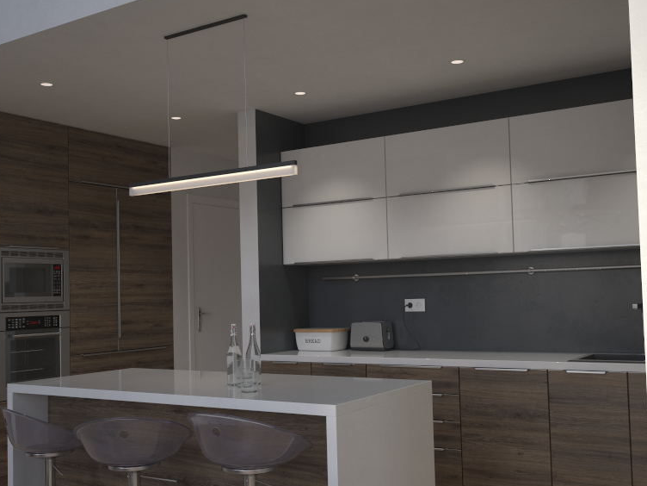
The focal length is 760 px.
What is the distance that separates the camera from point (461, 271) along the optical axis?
4959 mm

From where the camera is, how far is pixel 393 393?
9.85ft

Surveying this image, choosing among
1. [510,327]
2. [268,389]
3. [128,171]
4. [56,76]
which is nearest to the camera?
[268,389]

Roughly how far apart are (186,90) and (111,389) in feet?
6.82

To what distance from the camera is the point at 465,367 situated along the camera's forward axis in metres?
4.28

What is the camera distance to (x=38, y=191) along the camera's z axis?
526 cm

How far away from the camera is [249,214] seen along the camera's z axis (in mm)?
5156

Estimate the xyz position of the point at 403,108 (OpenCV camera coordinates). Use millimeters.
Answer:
(550, -920, 5240)

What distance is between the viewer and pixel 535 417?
4.06 metres

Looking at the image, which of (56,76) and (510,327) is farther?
(510,327)

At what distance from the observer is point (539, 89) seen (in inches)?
187

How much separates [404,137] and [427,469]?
232 centimetres

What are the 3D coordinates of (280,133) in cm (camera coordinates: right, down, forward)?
(-30, -77, 541)

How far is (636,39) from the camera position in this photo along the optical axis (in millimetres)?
2163

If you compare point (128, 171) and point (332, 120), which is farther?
point (128, 171)

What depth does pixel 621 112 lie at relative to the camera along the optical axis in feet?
13.7

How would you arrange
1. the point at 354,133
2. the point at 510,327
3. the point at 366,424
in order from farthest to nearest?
the point at 354,133 > the point at 510,327 > the point at 366,424

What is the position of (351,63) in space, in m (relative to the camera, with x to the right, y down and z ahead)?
(0.15, -0.99, 4.22)

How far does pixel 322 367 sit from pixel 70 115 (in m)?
2.41

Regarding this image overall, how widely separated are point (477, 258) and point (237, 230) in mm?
2820

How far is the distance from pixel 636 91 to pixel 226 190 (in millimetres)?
5138

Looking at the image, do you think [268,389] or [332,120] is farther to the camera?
[332,120]

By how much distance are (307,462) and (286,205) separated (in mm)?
2666
